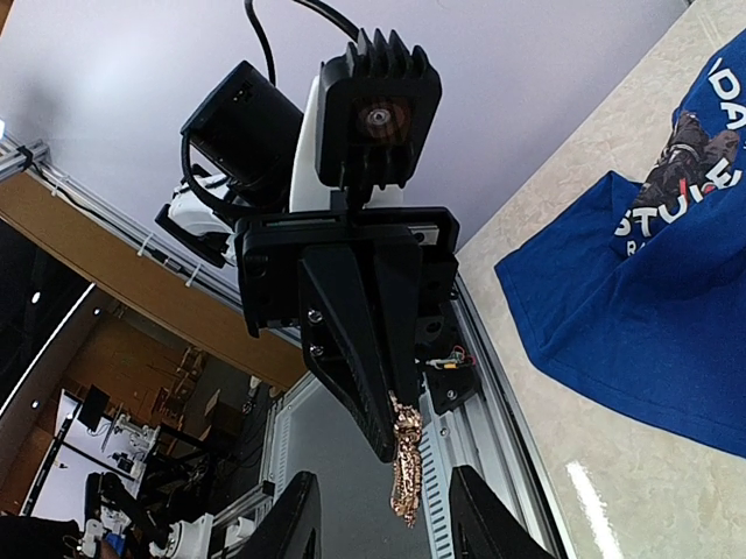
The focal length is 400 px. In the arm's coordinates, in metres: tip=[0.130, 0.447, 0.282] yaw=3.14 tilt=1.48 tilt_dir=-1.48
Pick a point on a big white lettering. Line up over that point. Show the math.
Big white lettering: at (644, 214)
Spot straight below the gripper: below the image
Error right in the image ≈ 0.162 m
Error up in the image ≈ 0.249 m
Image right, in the arm's axes = (cos(yaw), sin(yaw)) = (cos(3.14), sin(3.14)) = (-1.000, 0.002)
Image up, in the arm's axes = (-sin(yaw), cos(yaw)) = (-0.002, -1.000)
Move = error right × image right + error up × image up = 0.162 × (-1.000, 0.002) + 0.249 × (-0.002, -1.000) = (-0.162, -0.249) m
Goal = tip + move = (0.130, 0.447) + (-0.162, -0.249) = (-0.032, 0.198) m
Distance to move = √((-0.162)² + (-0.249)²) = 0.297 m
Lined up before the move (within 0.02 m)? 0.297 ≥ 0.02, so no
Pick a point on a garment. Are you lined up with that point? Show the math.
Garment: at (638, 328)
Spot straight below the gripper: below the image
Error right in the image ≈ 0.087 m
Error up in the image ≈ 0.184 m
Image right, in the arm's axes = (cos(yaw), sin(yaw)) = (cos(3.14), sin(3.14)) = (-1.000, 0.002)
Image up, in the arm's axes = (-sin(yaw), cos(yaw)) = (-0.002, -1.000)
Move = error right × image right + error up × image up = 0.087 × (-1.000, 0.002) + 0.184 × (-0.002, -1.000) = (-0.087, -0.184) m
Goal = tip + move = (0.130, 0.447) + (-0.087, -0.184) = (0.043, 0.263) m
Distance to move = √((-0.087)² + (-0.184)²) = 0.204 m
Lined up (within 0.02 m)? 0.204 ≥ 0.02, so no
